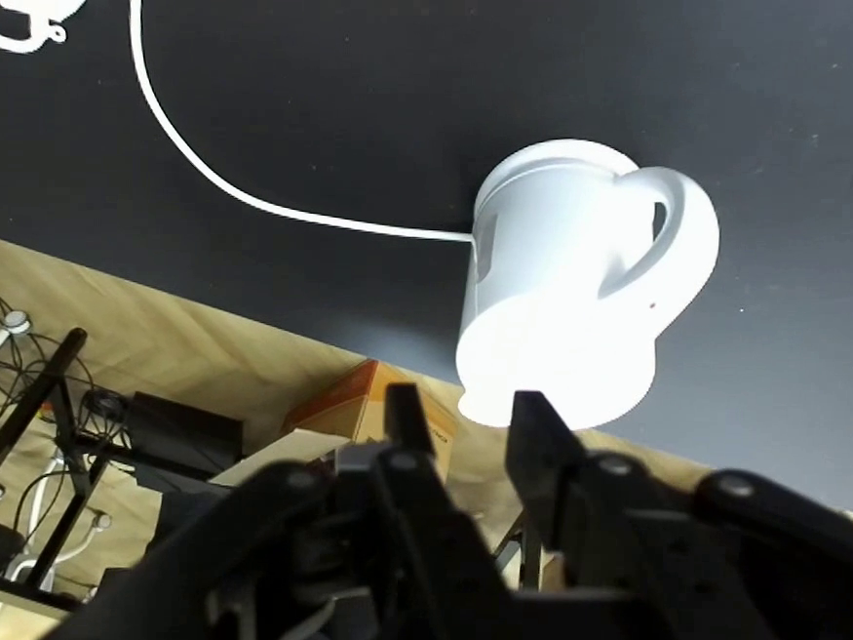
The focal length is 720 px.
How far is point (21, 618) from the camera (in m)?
1.671
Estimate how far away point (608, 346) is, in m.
0.433
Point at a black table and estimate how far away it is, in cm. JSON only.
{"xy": [316, 87], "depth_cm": 55.8}
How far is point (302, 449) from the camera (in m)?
1.744
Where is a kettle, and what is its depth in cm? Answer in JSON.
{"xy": [563, 283], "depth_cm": 42.8}
